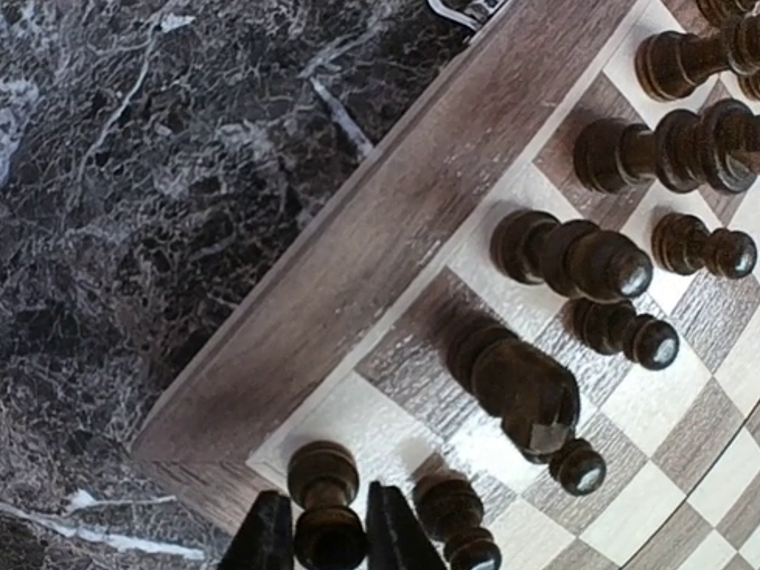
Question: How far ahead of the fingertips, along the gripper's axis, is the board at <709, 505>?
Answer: 17 millimeters

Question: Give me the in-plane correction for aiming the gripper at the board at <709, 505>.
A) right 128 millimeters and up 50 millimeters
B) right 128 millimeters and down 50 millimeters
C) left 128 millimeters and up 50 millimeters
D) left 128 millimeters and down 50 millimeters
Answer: B

